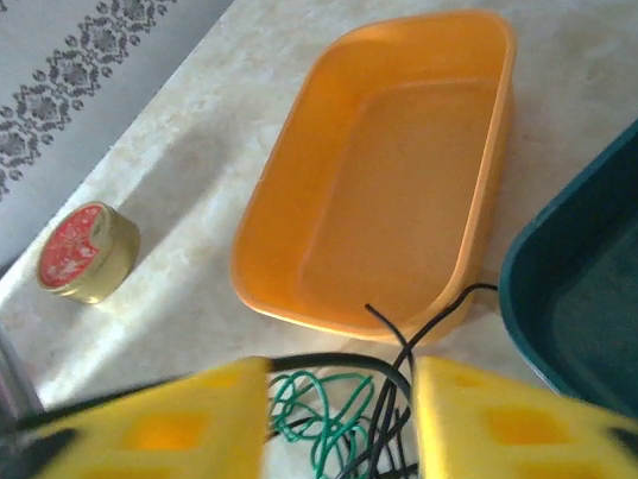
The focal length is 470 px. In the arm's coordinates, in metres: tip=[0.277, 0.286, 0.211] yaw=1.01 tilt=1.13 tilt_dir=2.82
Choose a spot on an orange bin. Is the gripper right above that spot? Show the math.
Orange bin: pixel (368, 210)
Going straight down, the gripper lands at: (515, 472)
Error right in the image ≈ -0.071 m
Error up in the image ≈ 0.180 m
Image right, in the arm's axes = (cos(yaw), sin(yaw)) = (cos(1.01), sin(1.01)) = (0.532, 0.847)
Image up, in the arm's axes = (-sin(yaw), cos(yaw)) = (-0.847, 0.532)
Move = error right × image right + error up × image up = -0.071 × (0.532, 0.847) + 0.180 × (-0.847, 0.532) = (-0.190, 0.036) m
New position = tip + move = (0.277, 0.286) + (-0.190, 0.036) = (0.087, 0.322) m
Length of the move = √((-0.190)² + 0.036²) = 0.193 m
Lined up (within 0.02 m)? 0.193 ≥ 0.02, so no
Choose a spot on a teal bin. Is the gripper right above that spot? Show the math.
Teal bin: pixel (611, 278)
Going straight down, the gripper lands at: (515, 472)
Error right in the image ≈ 0.073 m
Error up in the image ≈ 0.091 m
Image right, in the arm's axes = (cos(yaw), sin(yaw)) = (cos(1.01), sin(1.01)) = (0.532, 0.847)
Image up, in the arm's axes = (-sin(yaw), cos(yaw)) = (-0.847, 0.532)
Move = error right × image right + error up × image up = 0.073 × (0.532, 0.847) + 0.091 × (-0.847, 0.532) = (-0.038, 0.110) m
New position = tip + move = (0.277, 0.286) + (-0.038, 0.110) = (0.239, 0.396) m
Length of the move = √((-0.038)² + 0.110²) = 0.116 m
Lined up (within 0.02 m)? 0.116 ≥ 0.02, so no
